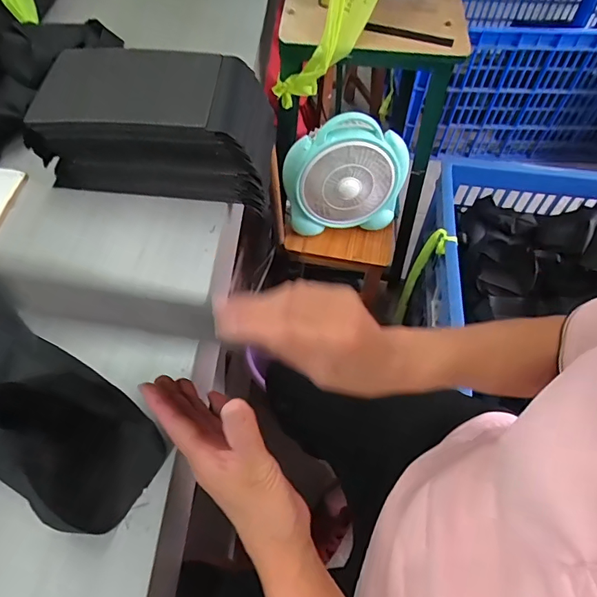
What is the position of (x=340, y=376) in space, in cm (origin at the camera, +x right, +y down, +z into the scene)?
(3.3, 6.0, 34.8)

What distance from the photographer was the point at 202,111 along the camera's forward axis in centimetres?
65.9

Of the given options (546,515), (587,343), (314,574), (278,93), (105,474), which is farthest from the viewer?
(278,93)

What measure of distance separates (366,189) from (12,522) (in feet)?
2.404

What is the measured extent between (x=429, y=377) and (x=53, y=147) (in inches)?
20.21

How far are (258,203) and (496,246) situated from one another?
552mm

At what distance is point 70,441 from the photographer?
14.62 inches

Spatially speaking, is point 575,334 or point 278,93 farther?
point 278,93

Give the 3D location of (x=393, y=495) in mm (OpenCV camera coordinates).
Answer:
(97, 202, 463)

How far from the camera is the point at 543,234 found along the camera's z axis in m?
0.958

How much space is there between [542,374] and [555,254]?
64.3cm

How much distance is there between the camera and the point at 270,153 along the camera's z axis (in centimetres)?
73.2

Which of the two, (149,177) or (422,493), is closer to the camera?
(422,493)

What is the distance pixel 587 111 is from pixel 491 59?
40.8 centimetres

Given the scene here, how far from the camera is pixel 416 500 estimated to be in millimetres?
401

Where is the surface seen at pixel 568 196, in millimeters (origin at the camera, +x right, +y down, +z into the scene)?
(605, -230, 1012)

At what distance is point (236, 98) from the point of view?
2.122ft

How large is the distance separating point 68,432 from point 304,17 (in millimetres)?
786

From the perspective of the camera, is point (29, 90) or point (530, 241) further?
point (530, 241)

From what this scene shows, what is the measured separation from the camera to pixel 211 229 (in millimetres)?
581

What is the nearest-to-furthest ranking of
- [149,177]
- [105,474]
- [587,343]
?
[587,343], [105,474], [149,177]

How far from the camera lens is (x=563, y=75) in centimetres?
138.5

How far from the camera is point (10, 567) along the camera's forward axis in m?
0.403
